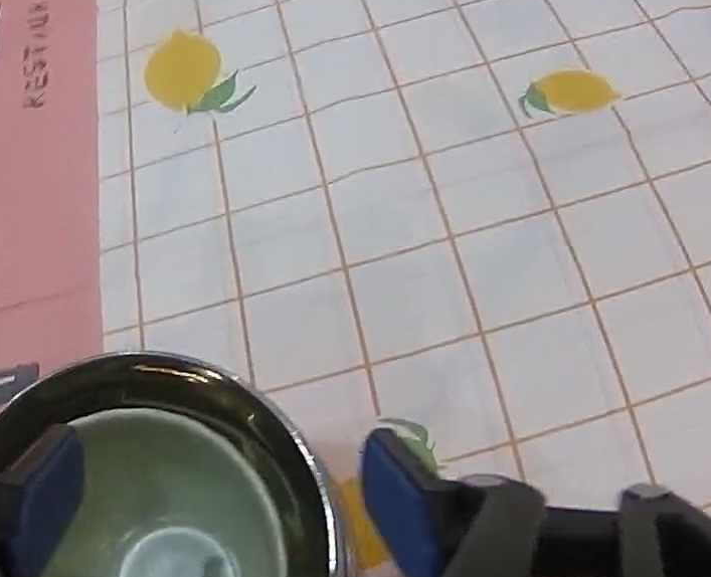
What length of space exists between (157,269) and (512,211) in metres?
0.167

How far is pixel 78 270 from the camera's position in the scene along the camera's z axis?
14.15 inches

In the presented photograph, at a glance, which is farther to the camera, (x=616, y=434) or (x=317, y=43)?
(x=317, y=43)

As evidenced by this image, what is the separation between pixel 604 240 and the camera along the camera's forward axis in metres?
0.315

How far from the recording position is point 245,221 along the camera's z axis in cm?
35.4

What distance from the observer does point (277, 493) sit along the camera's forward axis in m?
0.199

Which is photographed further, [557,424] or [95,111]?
[95,111]

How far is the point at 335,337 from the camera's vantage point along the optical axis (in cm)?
31.8

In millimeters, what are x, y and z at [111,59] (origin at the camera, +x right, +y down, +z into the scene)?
(-146, -141, 429)

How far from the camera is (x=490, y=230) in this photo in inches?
12.92

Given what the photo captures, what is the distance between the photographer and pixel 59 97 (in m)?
0.424

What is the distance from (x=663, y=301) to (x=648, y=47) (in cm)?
14.4

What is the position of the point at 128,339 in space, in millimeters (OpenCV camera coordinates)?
(-104, 24, 335)

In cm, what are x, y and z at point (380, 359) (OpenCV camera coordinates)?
(1.1, 2.9, 31.0)

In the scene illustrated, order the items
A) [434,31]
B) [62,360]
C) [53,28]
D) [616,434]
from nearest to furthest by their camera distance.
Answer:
[616,434] < [62,360] < [434,31] < [53,28]

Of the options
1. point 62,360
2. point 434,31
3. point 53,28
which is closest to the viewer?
point 62,360

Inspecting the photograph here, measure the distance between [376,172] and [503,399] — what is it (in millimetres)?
125

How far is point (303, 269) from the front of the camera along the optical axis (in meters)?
0.336

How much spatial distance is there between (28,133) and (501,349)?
302mm

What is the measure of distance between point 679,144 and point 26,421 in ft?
0.980

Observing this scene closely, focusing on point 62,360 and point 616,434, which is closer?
point 616,434

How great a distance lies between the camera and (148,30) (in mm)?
436

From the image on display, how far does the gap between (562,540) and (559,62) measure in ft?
1.049
